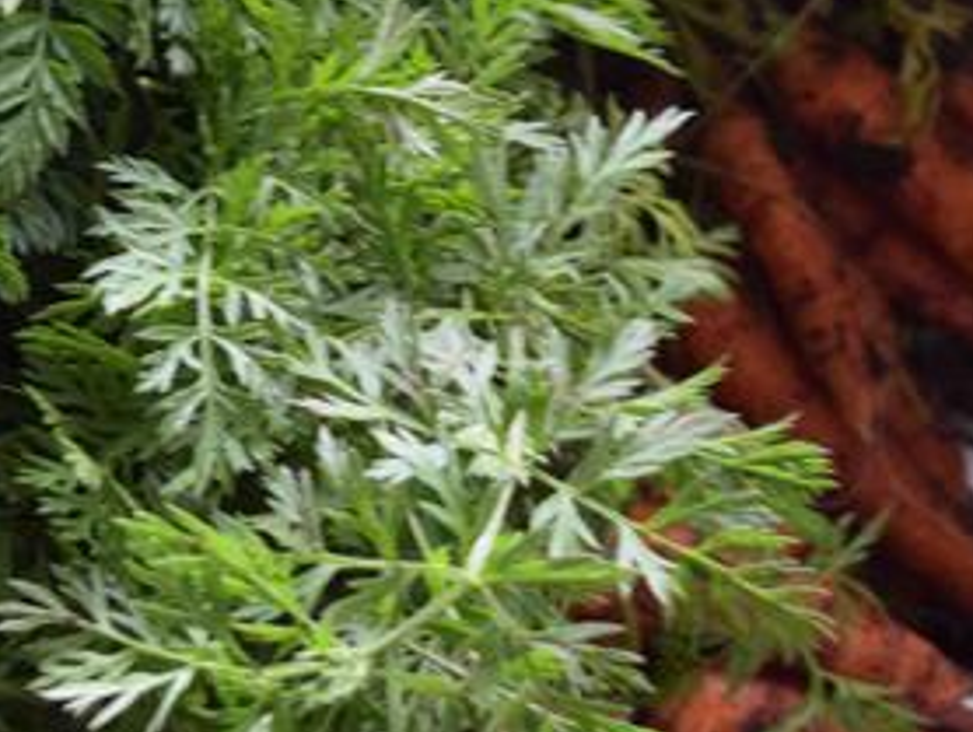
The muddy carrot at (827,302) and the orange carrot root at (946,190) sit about 5.6 cm from each other.
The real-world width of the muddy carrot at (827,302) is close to 2.6 cm.
